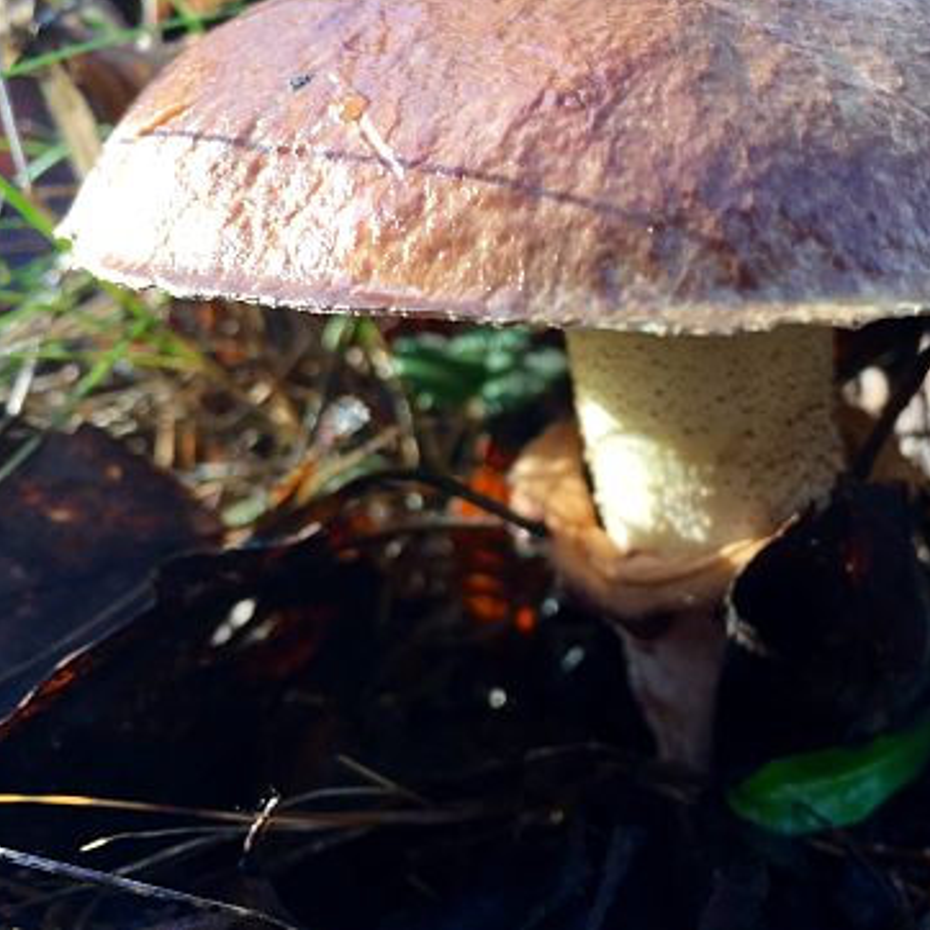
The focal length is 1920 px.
Between the green leaf at (x=836, y=782) and the brown mushroom cap at (x=679, y=137), the distance is 7 centimeters.
In camera coordinates, the green leaf at (x=836, y=782) has a depth of 17 centimeters.
The mushroom stem at (x=700, y=481) has a depth from the camera of 17 centimeters.
A gripper closing on the mushroom stem at (x=700, y=481) needs an opening of about 2 centimeters.
